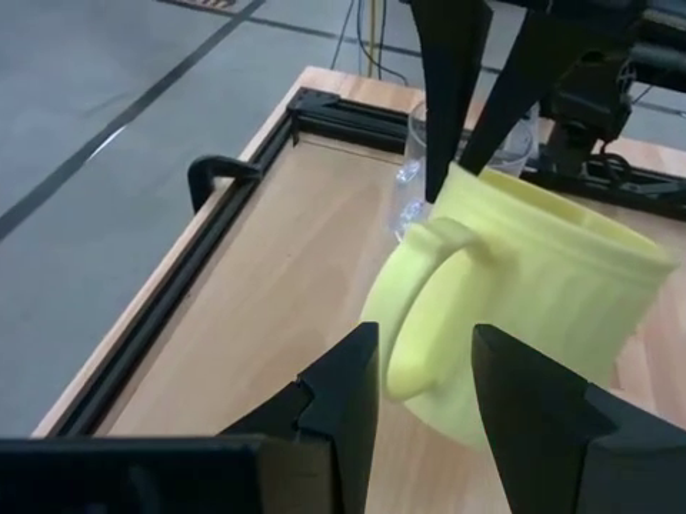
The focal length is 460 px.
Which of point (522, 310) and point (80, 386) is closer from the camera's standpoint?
point (522, 310)

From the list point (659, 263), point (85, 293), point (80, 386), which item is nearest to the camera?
point (659, 263)

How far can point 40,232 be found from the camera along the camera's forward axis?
4.600 feet

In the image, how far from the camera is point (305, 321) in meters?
0.262

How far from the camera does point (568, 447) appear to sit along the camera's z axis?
0.059 meters

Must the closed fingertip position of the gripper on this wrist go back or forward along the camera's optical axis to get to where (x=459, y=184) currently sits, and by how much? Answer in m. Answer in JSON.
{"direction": "forward", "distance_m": 0.039}

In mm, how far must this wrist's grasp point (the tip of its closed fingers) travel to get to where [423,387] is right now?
44

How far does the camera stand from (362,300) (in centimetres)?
27.4

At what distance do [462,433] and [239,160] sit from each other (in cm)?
42.6

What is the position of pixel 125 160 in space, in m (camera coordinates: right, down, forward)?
(-0.742, -0.331, 1.660)

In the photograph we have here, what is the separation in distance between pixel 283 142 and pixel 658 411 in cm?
49.4

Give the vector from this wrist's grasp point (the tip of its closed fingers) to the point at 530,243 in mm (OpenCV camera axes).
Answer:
(34, -24, 21)

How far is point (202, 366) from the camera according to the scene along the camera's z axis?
241 millimetres

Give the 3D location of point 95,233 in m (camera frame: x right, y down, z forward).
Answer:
(-0.714, -0.068, 1.408)

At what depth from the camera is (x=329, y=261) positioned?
29.3 centimetres

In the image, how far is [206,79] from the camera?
2091 mm

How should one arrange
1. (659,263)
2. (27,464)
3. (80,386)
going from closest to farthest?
(27,464), (659,263), (80,386)

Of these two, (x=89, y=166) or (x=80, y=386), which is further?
(x=89, y=166)

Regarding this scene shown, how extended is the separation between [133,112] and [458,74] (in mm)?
1981

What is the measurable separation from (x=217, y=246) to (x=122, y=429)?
270 millimetres

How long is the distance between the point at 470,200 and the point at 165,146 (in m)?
1.766

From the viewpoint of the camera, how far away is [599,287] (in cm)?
12.9

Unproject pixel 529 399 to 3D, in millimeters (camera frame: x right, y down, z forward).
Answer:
(30, 23, 71)

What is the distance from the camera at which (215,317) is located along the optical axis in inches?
10.23

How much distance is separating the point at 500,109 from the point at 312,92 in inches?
21.40

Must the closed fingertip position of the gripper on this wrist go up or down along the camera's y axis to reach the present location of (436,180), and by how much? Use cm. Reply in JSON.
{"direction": "up", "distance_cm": 4.8}

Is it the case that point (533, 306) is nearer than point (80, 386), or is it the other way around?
point (533, 306)
